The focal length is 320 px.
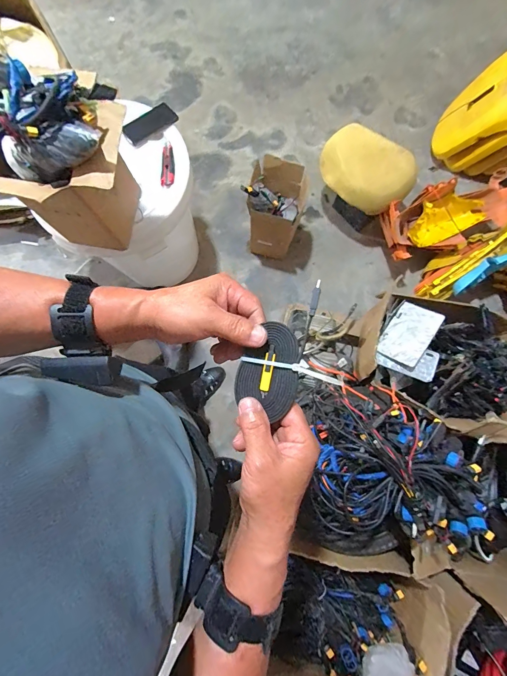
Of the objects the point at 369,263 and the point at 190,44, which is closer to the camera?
the point at 369,263

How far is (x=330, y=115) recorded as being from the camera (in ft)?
5.048

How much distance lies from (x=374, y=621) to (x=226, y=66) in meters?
2.280

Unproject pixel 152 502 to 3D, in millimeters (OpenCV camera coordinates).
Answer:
(-84, 137, 268)

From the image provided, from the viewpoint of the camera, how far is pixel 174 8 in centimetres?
166.2

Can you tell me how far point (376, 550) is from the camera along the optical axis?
0.781m

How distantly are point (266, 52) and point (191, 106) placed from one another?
1.597ft

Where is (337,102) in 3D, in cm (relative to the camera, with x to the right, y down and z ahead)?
(40.1, -111.9, 153.3)

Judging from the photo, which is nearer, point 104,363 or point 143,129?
point 104,363

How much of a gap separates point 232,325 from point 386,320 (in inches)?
31.05

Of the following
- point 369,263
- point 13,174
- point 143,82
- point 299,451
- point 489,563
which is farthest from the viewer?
point 143,82

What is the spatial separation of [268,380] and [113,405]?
144 mm

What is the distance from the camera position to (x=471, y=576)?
79.0 centimetres

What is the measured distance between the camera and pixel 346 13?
61.23 inches

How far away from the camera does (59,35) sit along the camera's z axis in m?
1.668

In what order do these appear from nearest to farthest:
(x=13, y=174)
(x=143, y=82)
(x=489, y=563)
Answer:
(x=13, y=174) → (x=489, y=563) → (x=143, y=82)

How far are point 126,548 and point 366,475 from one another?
1.780 feet

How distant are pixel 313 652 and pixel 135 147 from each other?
1.448 meters

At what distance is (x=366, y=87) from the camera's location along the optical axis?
1498 millimetres

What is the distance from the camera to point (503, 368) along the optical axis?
88.5 centimetres

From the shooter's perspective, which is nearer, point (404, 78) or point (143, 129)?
point (143, 129)

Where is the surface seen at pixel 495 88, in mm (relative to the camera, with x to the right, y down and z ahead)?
(904, -932, 1205)

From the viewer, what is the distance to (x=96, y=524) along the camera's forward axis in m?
0.210
